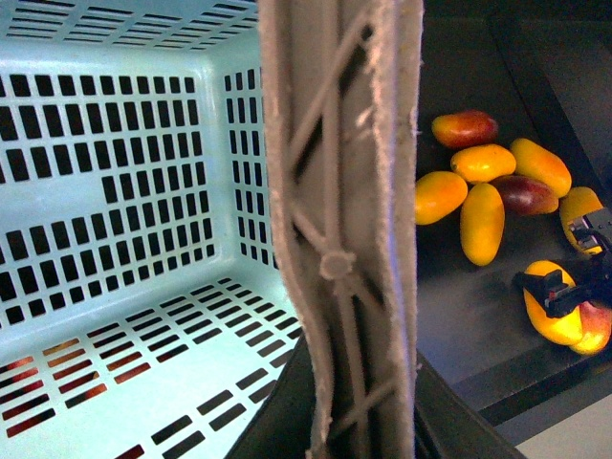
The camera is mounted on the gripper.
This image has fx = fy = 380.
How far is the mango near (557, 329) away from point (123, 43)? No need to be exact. 59cm.
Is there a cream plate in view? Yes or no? No.
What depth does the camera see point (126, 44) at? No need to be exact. 27cm.
